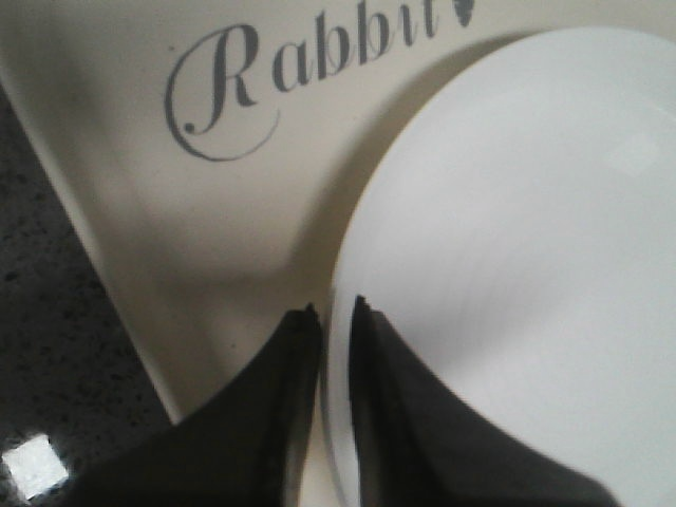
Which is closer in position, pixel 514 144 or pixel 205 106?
pixel 205 106

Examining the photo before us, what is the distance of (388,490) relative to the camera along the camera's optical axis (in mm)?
84

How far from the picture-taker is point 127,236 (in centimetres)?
12.6

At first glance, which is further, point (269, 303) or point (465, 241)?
point (465, 241)

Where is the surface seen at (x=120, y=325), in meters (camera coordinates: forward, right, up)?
(0.127, -0.053, -0.023)

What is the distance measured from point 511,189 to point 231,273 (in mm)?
90

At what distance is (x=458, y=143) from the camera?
0.504 ft

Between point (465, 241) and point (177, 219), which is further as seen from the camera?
point (465, 241)

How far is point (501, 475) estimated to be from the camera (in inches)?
2.44

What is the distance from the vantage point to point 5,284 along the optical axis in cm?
11.9

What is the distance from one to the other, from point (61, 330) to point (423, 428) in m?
0.09

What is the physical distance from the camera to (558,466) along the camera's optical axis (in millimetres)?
65

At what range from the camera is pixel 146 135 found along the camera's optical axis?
129mm

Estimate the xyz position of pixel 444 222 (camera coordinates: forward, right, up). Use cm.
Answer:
(15.5, 3.1, 0.2)

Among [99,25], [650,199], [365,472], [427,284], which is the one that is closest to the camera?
[365,472]

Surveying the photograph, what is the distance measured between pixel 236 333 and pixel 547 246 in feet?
0.33

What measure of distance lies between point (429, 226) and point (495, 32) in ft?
0.21

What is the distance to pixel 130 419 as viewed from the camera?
0.13 meters

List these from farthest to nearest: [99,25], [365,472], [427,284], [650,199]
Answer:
[650,199], [427,284], [99,25], [365,472]

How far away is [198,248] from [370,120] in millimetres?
59

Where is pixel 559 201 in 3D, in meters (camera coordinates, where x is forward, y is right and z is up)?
(0.168, 0.071, 0.009)

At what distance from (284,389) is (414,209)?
8.0 cm

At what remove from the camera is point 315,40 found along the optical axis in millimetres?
142
